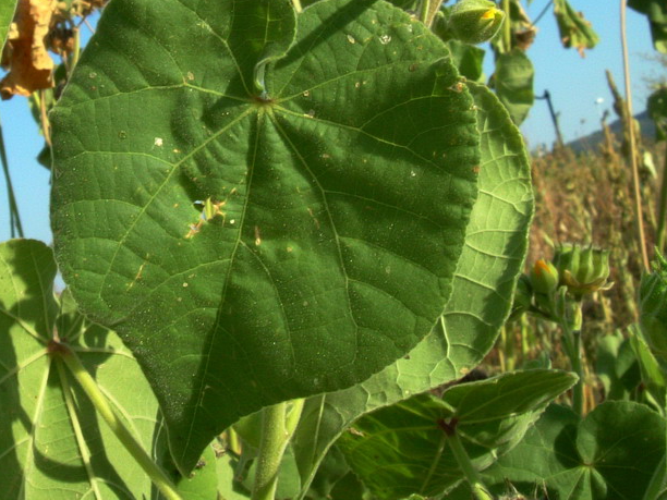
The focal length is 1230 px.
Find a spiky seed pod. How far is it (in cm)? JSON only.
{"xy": [582, 268], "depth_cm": 41.2}
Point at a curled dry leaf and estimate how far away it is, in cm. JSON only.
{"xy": [31, 38], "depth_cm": 44.4}
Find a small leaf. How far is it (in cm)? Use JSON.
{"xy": [269, 184], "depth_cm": 31.1}
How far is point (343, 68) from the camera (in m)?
0.310
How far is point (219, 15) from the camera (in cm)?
31.0
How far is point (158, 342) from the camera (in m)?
0.302
